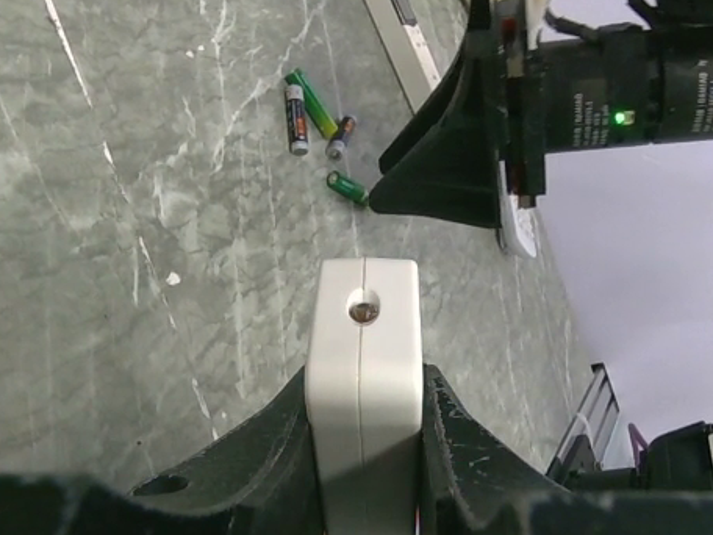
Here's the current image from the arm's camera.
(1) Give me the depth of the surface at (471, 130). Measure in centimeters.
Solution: It's about 31.5 cm away.
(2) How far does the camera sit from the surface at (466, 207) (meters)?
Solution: That's 0.345 m.
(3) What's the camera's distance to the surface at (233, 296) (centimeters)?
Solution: The depth is 29.0 cm.
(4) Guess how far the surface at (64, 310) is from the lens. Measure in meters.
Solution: Its depth is about 0.222 m.
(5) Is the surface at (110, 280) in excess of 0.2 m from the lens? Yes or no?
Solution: yes
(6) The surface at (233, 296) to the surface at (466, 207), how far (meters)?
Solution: Around 0.140 m.
